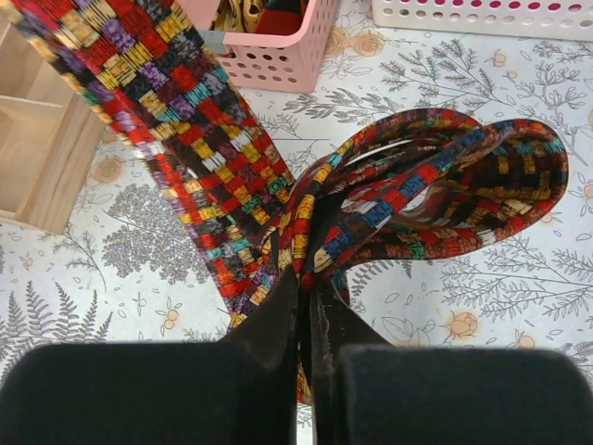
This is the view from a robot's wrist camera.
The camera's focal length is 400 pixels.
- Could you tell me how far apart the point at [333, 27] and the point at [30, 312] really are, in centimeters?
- 39.5 cm
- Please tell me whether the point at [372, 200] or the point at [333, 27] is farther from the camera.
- the point at [333, 27]
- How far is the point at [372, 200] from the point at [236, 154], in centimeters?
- 6.3 cm
